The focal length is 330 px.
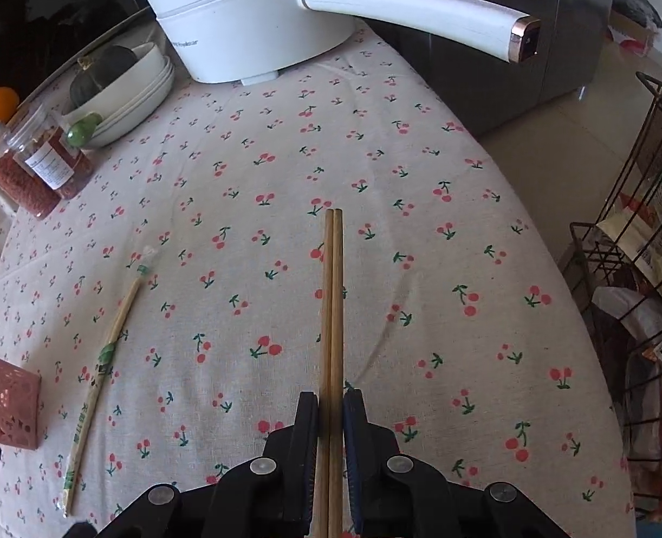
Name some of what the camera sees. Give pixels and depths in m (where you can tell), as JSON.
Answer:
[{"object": "long handle", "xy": [429, 14]}, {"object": "squash", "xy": [99, 79], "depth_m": 0.281}]

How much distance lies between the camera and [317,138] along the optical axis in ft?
0.831

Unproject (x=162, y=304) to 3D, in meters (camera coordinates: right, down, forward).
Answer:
(-0.112, 0.021, 0.202)

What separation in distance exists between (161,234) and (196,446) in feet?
0.527

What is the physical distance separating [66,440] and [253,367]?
0.168 meters

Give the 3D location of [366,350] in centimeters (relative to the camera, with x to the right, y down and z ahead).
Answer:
(1.8, 4.0, 16.1)

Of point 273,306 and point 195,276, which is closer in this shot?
point 273,306

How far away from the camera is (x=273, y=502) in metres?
0.062

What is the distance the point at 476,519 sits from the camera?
0.178 feet

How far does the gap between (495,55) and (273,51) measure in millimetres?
220

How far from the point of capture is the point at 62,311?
0.734ft

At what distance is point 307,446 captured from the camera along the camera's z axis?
0.083m

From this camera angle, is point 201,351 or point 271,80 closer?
point 201,351

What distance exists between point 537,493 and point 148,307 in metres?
0.254

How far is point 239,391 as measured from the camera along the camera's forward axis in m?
0.163

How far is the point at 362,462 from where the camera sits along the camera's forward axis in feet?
0.241

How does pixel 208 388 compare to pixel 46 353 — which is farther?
pixel 46 353

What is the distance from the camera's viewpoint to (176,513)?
0.053m
